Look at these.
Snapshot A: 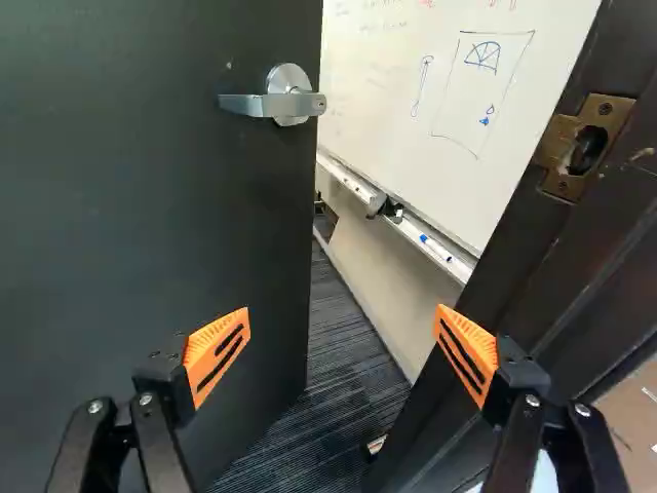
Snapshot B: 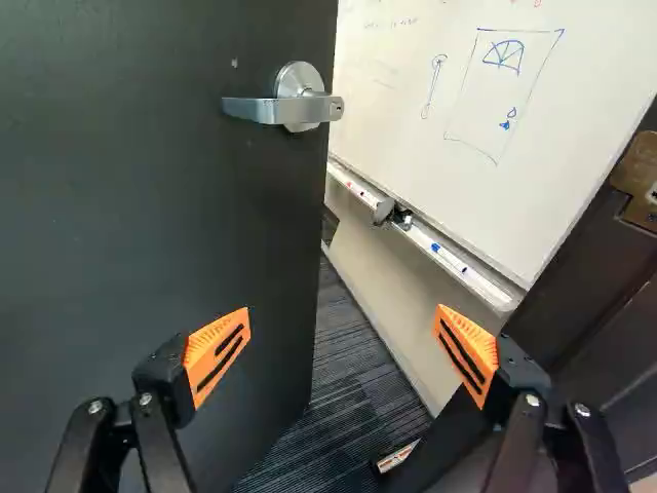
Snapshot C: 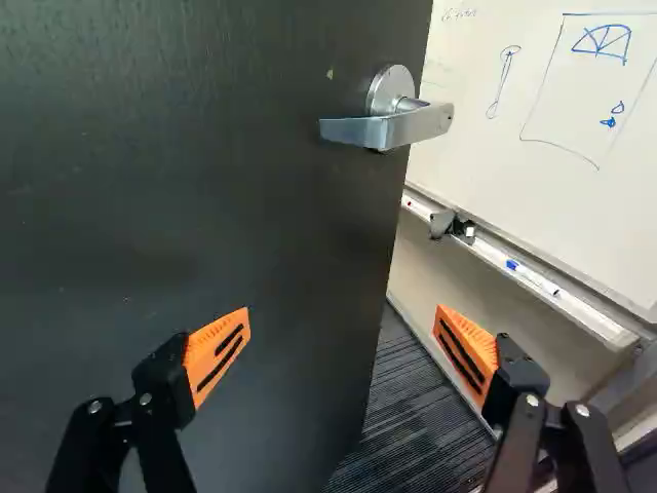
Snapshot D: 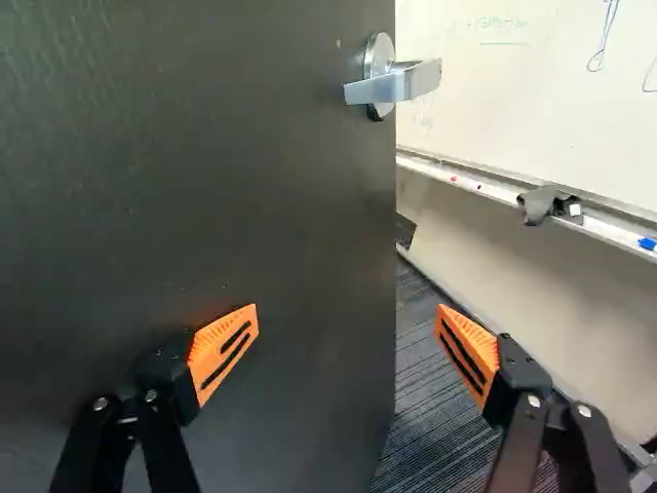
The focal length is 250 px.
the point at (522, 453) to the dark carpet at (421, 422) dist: 938mm
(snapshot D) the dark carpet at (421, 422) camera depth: 840mm
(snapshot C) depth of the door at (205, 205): 180mm
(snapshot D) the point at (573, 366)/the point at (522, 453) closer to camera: the point at (522, 453)
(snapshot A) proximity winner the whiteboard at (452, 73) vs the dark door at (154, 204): the dark door
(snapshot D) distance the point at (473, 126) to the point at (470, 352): 861mm
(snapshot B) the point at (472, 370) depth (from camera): 131mm
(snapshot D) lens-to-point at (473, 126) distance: 764mm
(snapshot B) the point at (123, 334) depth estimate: 299mm
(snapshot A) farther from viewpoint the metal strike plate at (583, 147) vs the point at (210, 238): the point at (210, 238)
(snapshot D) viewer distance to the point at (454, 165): 905mm
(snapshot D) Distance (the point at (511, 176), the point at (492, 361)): 771mm
